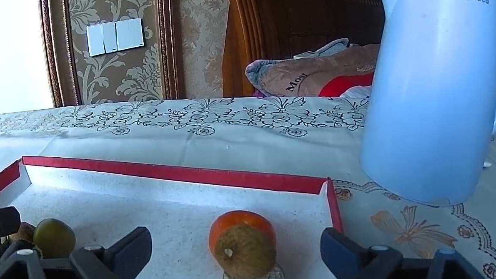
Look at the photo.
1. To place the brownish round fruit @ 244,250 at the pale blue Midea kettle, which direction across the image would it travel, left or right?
Right
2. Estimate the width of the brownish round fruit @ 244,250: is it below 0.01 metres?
No
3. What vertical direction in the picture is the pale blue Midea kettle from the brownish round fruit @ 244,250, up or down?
Up
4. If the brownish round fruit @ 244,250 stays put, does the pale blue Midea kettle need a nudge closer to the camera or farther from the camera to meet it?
Closer
